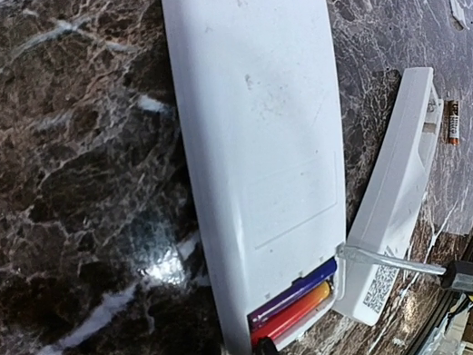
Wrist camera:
The battery near (453, 104) sits toward which compass direction, west or east, if this photo was taken with the camera level and looking north? East
If the wrist camera were remounted upside down, on which side of the gripper would the battery near (453, 104) show up in its photos, left or right? Left
